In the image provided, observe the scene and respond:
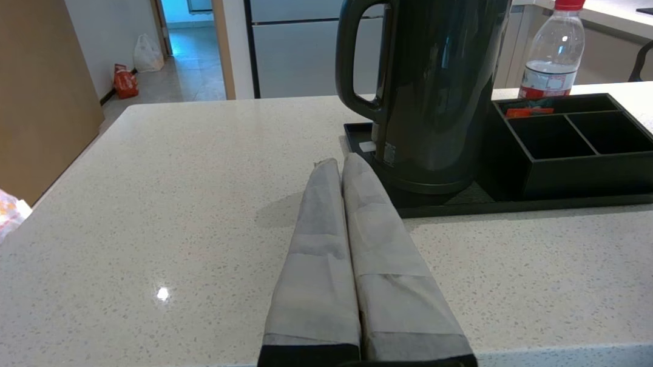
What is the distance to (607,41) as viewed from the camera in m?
1.562

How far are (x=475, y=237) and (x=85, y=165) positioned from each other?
1.847ft

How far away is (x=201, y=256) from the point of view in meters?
0.421

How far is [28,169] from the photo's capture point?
6.581 feet

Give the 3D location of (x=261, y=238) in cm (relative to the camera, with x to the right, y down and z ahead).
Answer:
(-7.4, 6.3, 44.6)

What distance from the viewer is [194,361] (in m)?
0.318

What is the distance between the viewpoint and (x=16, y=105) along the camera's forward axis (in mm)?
1947

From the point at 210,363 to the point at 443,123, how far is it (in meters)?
0.353

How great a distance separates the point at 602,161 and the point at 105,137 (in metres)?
0.737

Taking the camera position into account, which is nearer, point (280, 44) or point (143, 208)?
point (143, 208)

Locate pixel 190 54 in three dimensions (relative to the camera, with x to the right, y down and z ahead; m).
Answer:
(-1.667, -1.586, 4.806)

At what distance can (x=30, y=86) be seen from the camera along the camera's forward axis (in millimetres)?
2090

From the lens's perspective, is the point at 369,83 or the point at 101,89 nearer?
the point at 369,83

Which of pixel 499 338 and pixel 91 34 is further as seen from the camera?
pixel 91 34

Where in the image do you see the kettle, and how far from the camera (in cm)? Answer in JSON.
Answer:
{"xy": [437, 79], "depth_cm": 44.4}

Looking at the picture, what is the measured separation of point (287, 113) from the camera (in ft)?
2.445

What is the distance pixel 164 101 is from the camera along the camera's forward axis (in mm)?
3493

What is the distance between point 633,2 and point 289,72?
1466 mm
